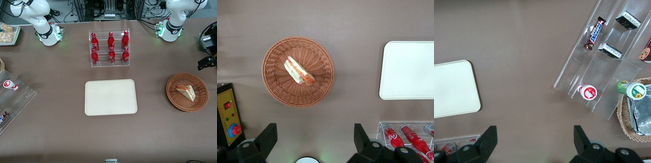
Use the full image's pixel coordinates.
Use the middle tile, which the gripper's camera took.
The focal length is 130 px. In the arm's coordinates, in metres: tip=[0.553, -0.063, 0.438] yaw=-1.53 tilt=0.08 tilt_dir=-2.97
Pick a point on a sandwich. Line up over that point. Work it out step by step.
Sandwich: at (299, 71)
Where the gripper would land: (322, 72)
Offset right in the picture: about -0.081 m
Offset up in the picture: about 0.019 m
Picture right, in the arm's axes = (cos(yaw), sin(yaw)) = (cos(-1.53), sin(-1.53)) = (0.041, -0.999)
Picture up, in the arm's axes = (-sin(yaw), cos(yaw)) = (0.999, 0.041)
Move = offset right * picture right + offset up * picture up = -0.081 * (0.041, -0.999) + 0.019 * (0.999, 0.041) = (0.016, 0.082) m
Goal = tip + move = (0.553, -0.063) + (0.016, 0.082) = (0.569, 0.019) m
Length of the move = sqrt(0.016^2 + 0.082^2) = 0.084 m
Lined up already (within 0.02 m)? 0.084 >= 0.02, so no
